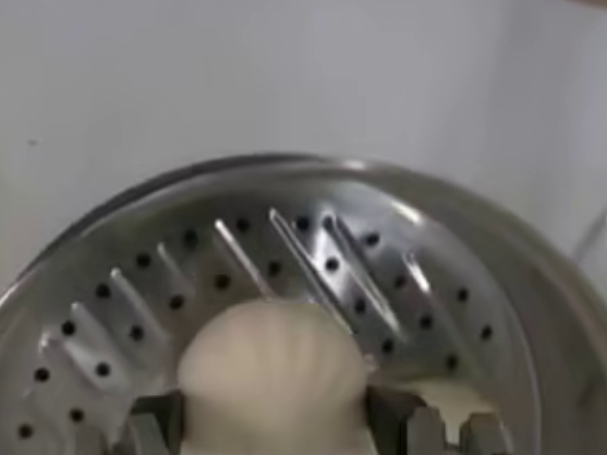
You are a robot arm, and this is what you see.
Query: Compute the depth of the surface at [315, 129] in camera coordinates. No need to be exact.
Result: approximately 44 centimetres
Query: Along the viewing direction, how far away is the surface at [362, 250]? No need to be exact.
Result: approximately 30 centimetres
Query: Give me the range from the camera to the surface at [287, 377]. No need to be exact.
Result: approximately 22 centimetres
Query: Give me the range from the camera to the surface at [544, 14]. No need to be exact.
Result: approximately 46 centimetres
